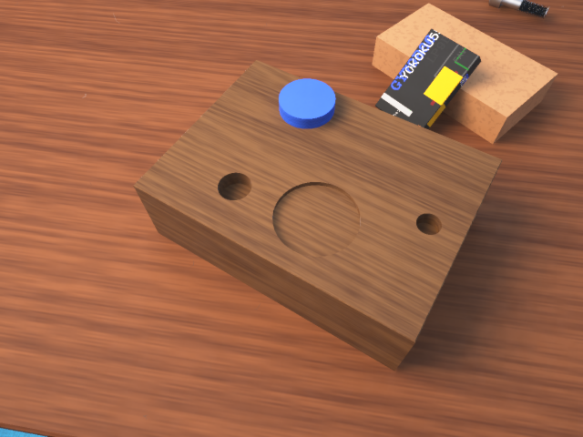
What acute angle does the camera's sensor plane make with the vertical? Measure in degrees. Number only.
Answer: 58
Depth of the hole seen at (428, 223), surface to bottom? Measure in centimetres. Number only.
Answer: 1.1
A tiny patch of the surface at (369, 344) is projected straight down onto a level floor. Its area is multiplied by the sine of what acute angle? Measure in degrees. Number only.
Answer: 0
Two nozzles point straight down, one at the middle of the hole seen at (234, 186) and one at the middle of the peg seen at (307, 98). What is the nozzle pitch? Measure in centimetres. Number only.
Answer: 8.2
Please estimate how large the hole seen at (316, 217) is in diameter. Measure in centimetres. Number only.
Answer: 5.3
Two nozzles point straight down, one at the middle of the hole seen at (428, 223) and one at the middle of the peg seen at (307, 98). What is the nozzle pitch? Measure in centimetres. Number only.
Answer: 11.9
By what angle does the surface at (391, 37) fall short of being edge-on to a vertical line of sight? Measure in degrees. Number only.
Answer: 90
